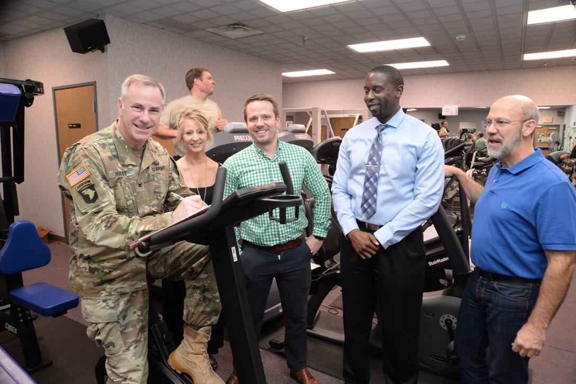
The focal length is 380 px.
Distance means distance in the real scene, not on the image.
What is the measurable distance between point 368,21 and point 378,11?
0.49 meters

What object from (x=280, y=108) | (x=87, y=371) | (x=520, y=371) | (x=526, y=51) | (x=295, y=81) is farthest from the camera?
(x=295, y=81)

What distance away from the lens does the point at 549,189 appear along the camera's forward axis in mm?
1462

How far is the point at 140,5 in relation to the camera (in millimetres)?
4758

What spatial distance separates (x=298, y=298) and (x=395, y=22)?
199 inches

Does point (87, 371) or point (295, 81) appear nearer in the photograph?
point (87, 371)

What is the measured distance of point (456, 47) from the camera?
726 centimetres

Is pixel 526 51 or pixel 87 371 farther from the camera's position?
pixel 526 51

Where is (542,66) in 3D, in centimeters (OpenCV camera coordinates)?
(612, -301, 902)

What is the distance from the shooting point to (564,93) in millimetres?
8977

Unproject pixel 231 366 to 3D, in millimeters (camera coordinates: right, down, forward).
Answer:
(-386, 1183, 2549)

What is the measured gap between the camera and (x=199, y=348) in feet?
5.47

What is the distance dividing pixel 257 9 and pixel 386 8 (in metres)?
1.75

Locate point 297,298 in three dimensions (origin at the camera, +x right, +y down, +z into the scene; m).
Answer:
(0.05, 0.61, 2.13)

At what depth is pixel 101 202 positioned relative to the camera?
142 cm

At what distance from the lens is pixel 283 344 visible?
2.72 m

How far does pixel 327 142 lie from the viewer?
3.01 meters

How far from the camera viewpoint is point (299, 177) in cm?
211

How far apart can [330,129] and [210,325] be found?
5.91 metres

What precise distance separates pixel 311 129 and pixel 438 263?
5.46m

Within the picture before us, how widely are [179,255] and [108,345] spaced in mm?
449

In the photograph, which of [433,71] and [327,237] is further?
[433,71]

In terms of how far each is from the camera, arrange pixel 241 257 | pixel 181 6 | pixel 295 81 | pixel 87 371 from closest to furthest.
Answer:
pixel 241 257 < pixel 87 371 < pixel 181 6 < pixel 295 81
